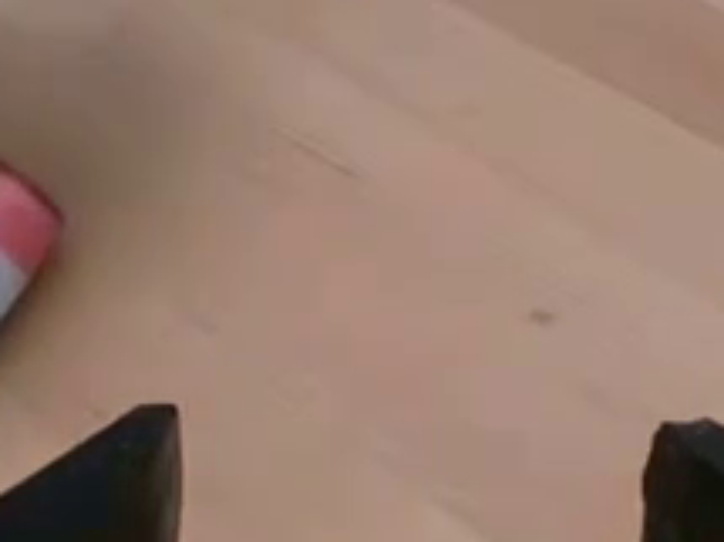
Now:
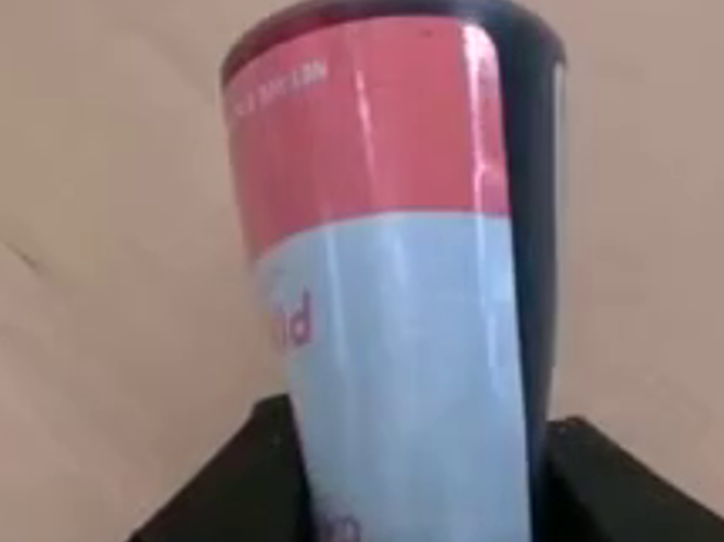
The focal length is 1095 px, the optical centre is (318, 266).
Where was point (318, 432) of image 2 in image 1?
moved
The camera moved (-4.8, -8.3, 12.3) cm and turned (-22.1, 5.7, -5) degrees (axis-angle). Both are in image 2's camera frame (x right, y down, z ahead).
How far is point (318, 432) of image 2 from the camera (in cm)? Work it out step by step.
In image 1: it moved, so can't triangulate
Depth by eye ≈ 8.8 cm
